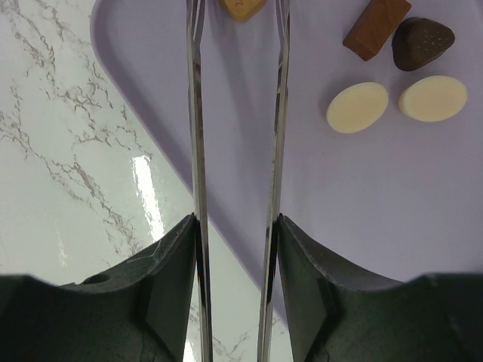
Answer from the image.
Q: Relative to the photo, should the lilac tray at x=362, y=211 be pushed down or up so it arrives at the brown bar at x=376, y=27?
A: Up.
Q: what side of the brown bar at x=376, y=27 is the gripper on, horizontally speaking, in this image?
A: Left.
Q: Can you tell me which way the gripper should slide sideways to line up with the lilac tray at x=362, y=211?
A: Right.
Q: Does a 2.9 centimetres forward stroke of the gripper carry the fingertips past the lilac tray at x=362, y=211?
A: Nope.
